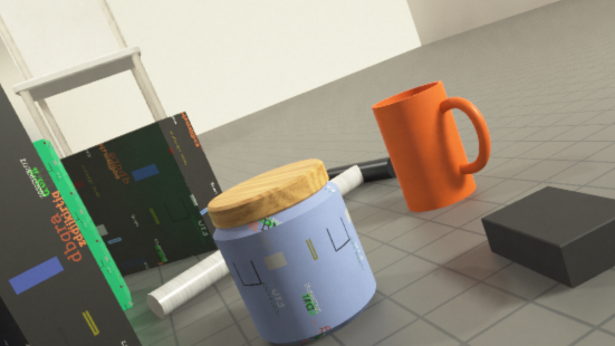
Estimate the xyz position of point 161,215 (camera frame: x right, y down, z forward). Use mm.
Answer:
(-174, 53, 673)

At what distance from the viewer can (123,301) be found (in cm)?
56.7

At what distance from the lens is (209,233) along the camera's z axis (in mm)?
660

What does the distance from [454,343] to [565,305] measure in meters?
0.06

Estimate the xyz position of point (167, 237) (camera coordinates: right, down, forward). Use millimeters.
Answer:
(-168, 79, 680)

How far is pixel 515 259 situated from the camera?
12.83 inches

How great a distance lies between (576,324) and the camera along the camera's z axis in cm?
24.5

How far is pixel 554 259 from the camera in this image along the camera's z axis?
281 mm

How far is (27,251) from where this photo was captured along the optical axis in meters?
0.21

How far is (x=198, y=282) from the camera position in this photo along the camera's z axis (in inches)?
20.18

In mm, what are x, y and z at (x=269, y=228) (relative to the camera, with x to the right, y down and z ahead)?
(-22, 33, 319)

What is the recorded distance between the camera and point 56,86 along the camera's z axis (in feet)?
6.99

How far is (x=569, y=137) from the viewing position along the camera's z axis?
535 mm
